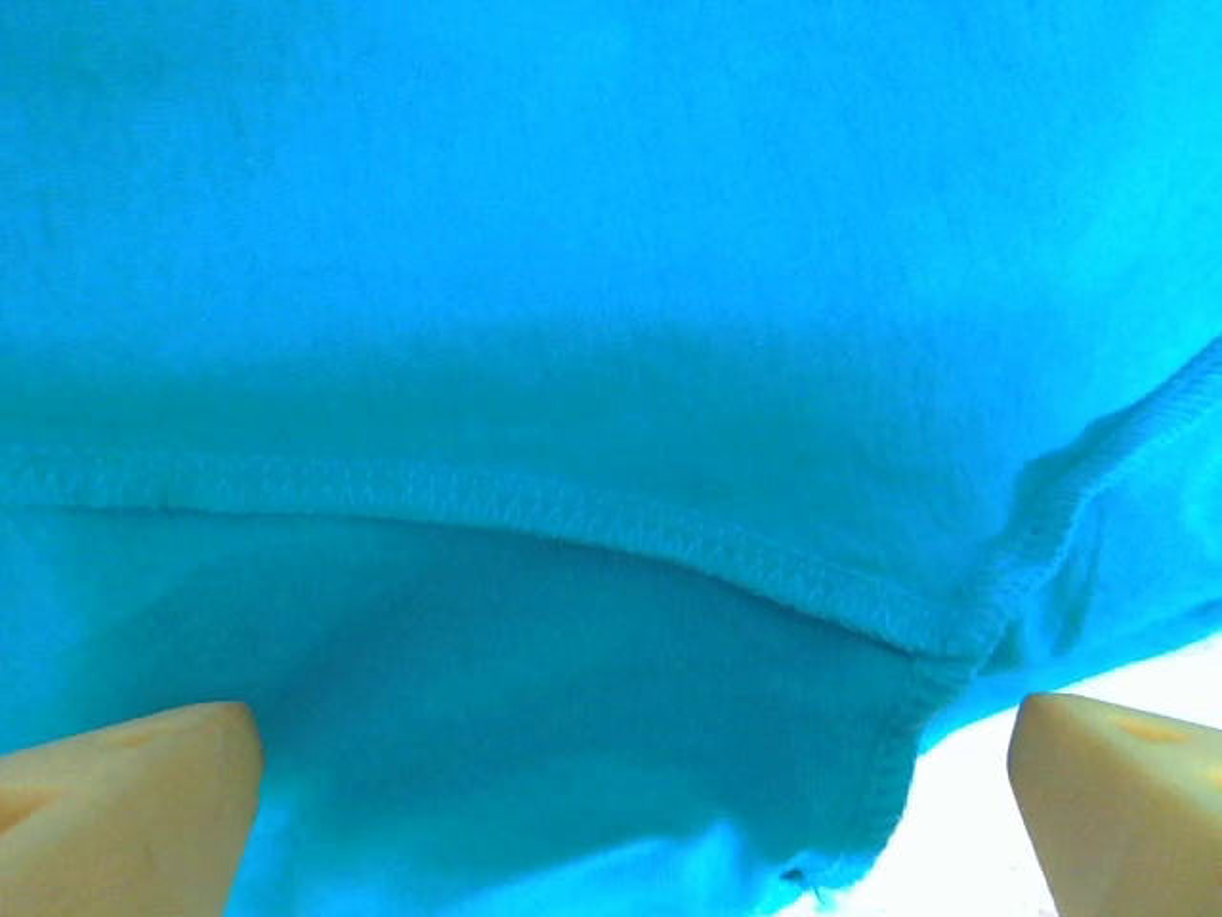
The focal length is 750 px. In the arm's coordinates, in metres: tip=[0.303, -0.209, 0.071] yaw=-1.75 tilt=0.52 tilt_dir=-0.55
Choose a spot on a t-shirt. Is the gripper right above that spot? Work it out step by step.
T-shirt: at (611, 287)
Going straight down, the gripper lands at: (610, 709)
Gap right in the image ~ -0.001 m
Gap up in the image ~ 0.059 m
Image right, in the arm's axes = (cos(yaw), sin(yaw)) = (cos(-1.75), sin(-1.75)) = (-0.178, -0.984)
Image up, in the arm's axes = (-sin(yaw), cos(yaw)) = (0.984, -0.178)
Move = gap right * image right + gap up * image up = -0.001 * (-0.178, -0.984) + 0.059 * (0.984, -0.178) = (0.058, -0.010) m
Target = tip + move = (0.303, -0.209) + (0.058, -0.010) = (0.361, -0.219) m
Distance to move = sqrt(0.058**2 + (-0.010)**2) = 0.059 m
Lined up (within 0.02 m)? 0.059 >= 0.02, so no
